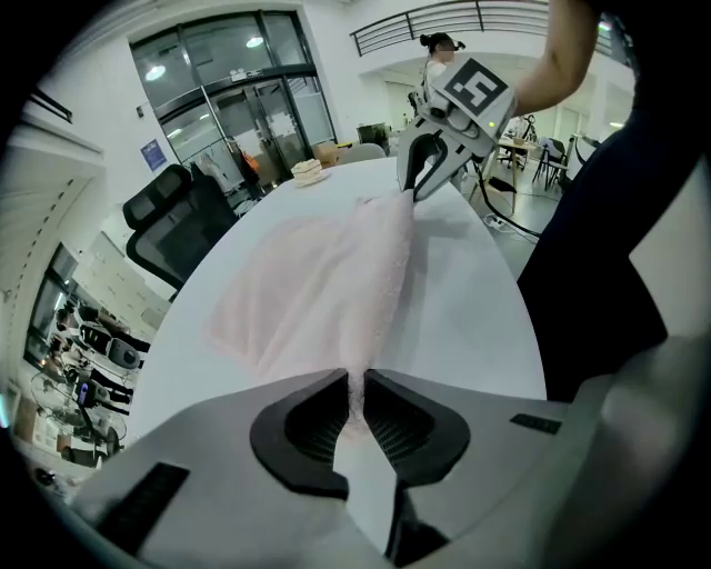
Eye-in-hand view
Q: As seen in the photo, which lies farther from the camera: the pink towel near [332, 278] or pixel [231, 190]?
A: pixel [231, 190]
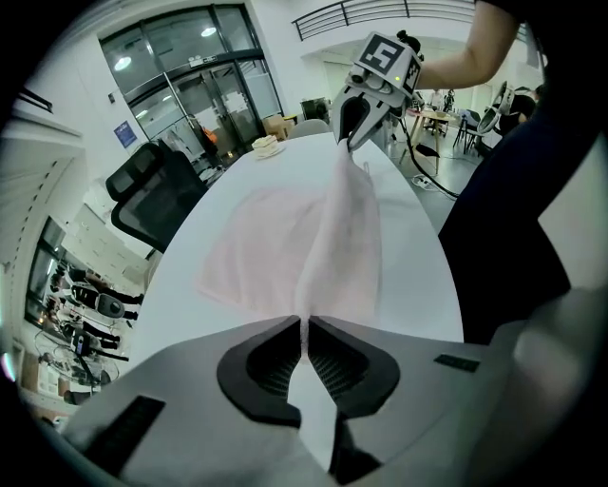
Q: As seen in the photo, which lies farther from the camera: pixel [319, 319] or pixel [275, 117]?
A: pixel [275, 117]
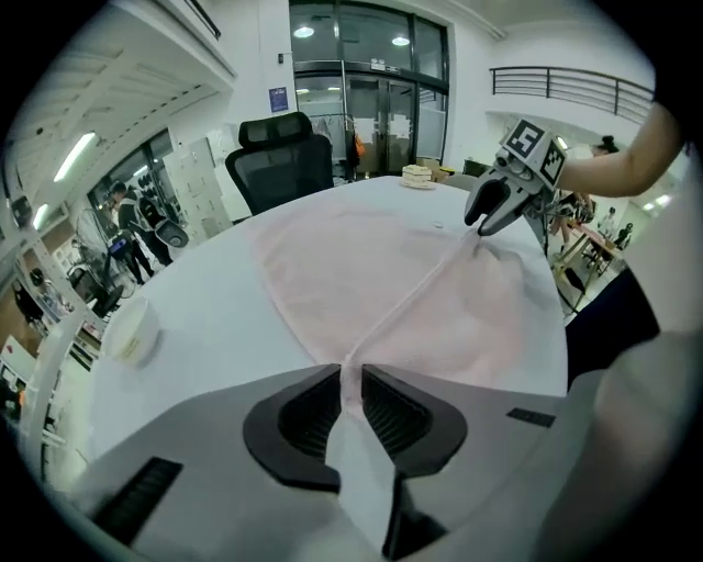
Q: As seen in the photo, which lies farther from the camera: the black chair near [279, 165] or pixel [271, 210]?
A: the black chair near [279, 165]
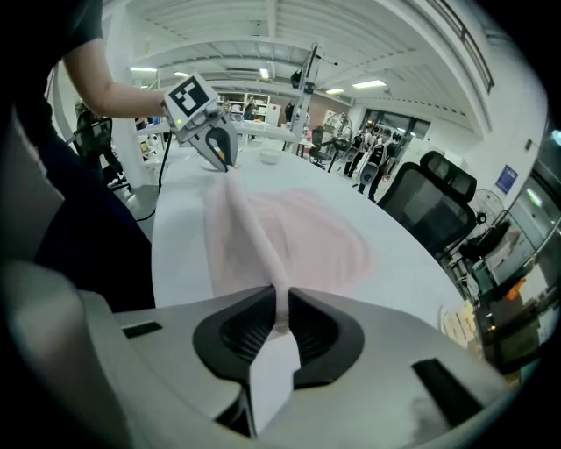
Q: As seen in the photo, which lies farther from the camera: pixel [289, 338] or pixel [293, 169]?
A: pixel [293, 169]
